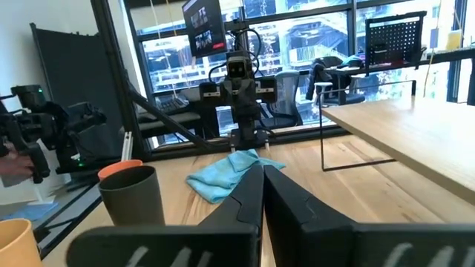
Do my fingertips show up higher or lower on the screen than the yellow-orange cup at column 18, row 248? Higher
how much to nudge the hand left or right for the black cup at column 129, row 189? 0.156 metres left
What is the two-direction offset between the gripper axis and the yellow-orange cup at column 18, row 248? 0.236 metres left, 0.137 metres down
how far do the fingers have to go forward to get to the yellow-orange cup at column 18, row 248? Around 0.089 metres
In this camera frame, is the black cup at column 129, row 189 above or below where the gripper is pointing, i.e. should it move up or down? Down
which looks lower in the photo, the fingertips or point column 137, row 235 Point column 137, row 235
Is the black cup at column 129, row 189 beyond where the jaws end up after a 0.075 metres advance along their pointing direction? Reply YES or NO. YES
